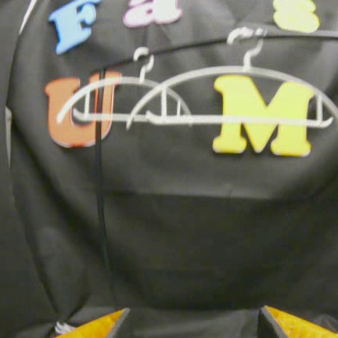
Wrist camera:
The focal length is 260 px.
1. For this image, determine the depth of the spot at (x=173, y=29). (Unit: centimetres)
73.6 cm
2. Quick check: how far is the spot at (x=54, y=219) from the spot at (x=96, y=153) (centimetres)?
42.8 cm
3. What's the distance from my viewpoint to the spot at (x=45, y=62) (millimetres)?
789 mm
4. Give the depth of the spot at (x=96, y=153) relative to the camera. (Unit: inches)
25.0 in
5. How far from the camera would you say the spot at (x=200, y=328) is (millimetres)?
826 mm
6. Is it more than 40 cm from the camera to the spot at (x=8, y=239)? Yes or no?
yes
